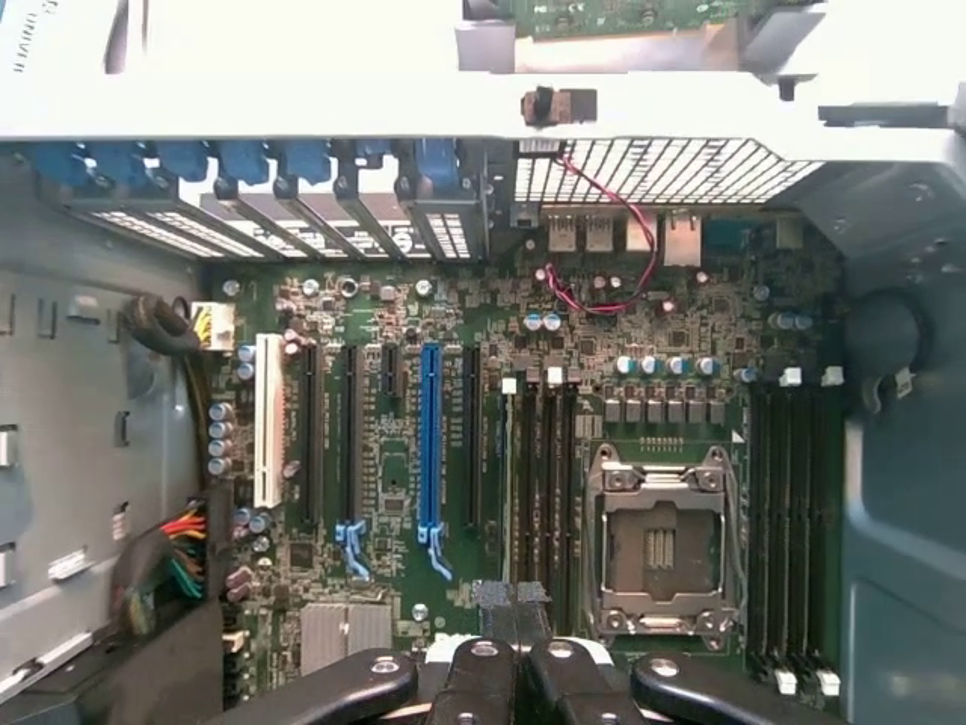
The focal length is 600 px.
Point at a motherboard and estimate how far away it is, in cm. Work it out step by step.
Position in the image: (430, 431)
Opposite edges: (211, 456), (841, 462)
Size in the image = √((841 - 211)² + (462 - 456)²) = 630 px
Real size ≈ 31.9 cm
Distance from the camera = focal length · real size / size in the image = 600 · 31.9 / 630 = 30.4 cm
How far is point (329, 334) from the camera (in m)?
0.308
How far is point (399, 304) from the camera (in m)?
0.307
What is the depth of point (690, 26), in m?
0.295
